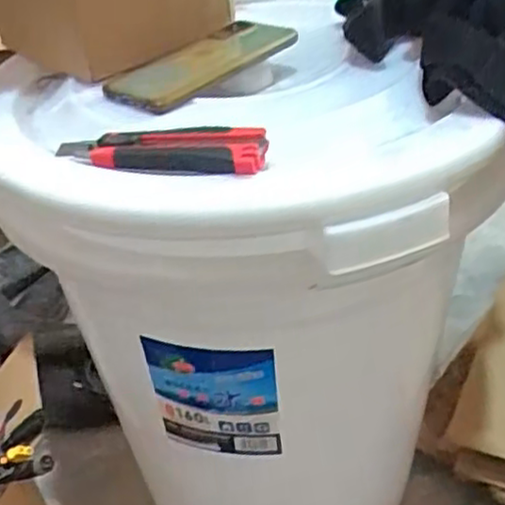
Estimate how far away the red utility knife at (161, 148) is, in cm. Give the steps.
Edge pixels: (57, 150), (267, 150)
True size across the view ≈ 14.5 cm
Apparent size = 267 - 57 = 210 px
Focal length ≈ 700 px
Depth = focal length * true size / apparent size = 700 * 14.5 / 210 = 48.3 cm
